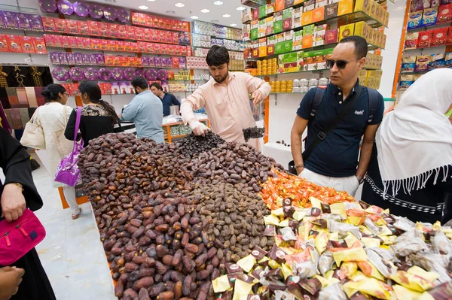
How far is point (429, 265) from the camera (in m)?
0.76
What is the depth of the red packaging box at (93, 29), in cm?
542.2
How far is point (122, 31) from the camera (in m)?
5.82
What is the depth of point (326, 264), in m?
0.82
